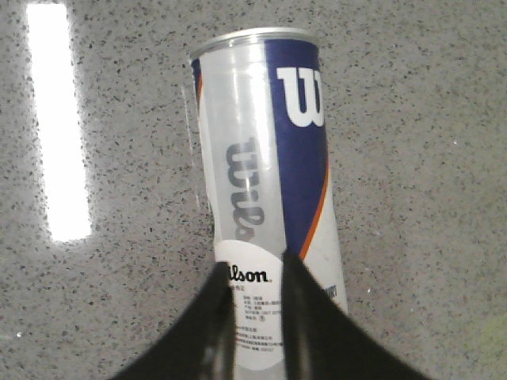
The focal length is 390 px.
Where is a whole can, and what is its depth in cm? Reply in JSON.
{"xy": [257, 75], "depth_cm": 18.5}
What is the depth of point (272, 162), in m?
0.19
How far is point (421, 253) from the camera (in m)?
0.30
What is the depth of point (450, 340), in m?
0.31
